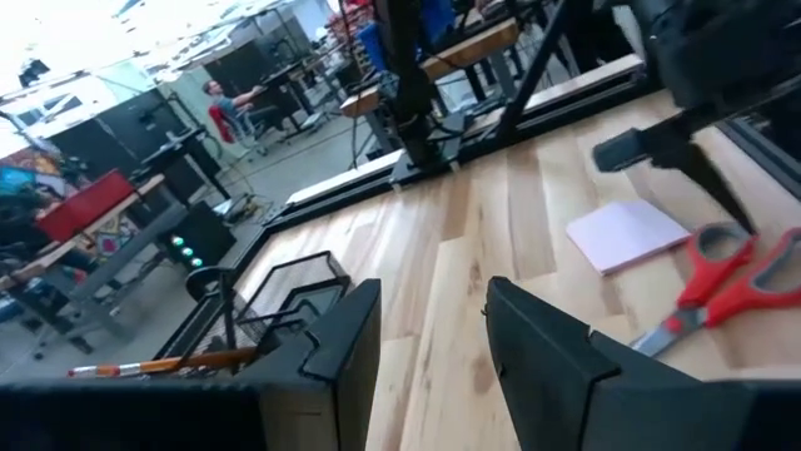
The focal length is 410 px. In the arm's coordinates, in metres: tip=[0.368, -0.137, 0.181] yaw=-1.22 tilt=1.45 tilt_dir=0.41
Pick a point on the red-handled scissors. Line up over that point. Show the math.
Red-handled scissors: pixel (705, 308)
Spot straight below the gripper: below the picture
Error right in the picture ≈ 0.129 m
Error up in the picture ≈ 0.138 m
Picture right, in the arm's axes = (cos(yaw), sin(yaw)) = (cos(-1.22), sin(-1.22)) = (0.344, -0.939)
Picture up, in the arm's axes = (-sin(yaw), cos(yaw)) = (0.939, 0.344)
Move = error right × picture right + error up × picture up = 0.129 × (0.344, -0.939) + 0.138 × (0.939, 0.344) = (0.174, -0.074) m
Goal = tip + move = (0.368, -0.137) + (0.174, -0.074) = (0.542, -0.211) m
Length of the move = √(0.174² + (-0.074)²) = 0.189 m
Already lined up (within 0.02 m)? 0.189 ≥ 0.02, so no
